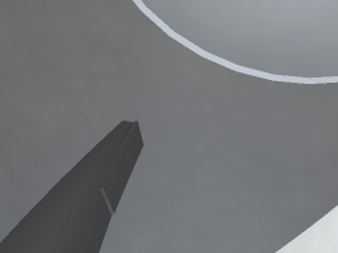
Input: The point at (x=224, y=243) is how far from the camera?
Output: 317 mm
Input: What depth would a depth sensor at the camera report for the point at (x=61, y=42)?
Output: 228 mm
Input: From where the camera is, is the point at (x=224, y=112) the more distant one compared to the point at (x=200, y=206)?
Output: no
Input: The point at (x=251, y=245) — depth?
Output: 310 mm
